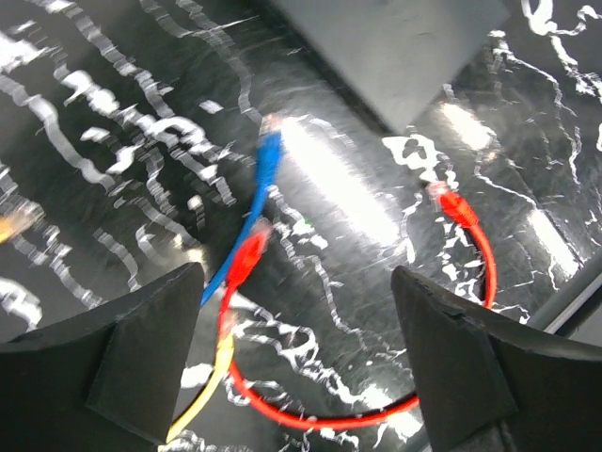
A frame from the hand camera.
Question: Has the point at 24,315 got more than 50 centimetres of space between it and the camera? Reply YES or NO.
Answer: NO

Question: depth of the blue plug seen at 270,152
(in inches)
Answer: Looking through the camera, the blue plug seen at 270,152 is about 8.9 inches away.

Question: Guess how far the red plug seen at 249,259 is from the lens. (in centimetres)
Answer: The camera sees the red plug seen at 249,259 at a depth of 23.6 centimetres.

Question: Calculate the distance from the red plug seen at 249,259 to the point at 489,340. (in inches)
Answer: The vector from the red plug seen at 249,259 to the point at 489,340 has a length of 6.8 inches.

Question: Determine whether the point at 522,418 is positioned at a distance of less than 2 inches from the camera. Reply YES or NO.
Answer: NO

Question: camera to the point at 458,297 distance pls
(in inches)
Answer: Looking through the camera, the point at 458,297 is about 4.3 inches away.

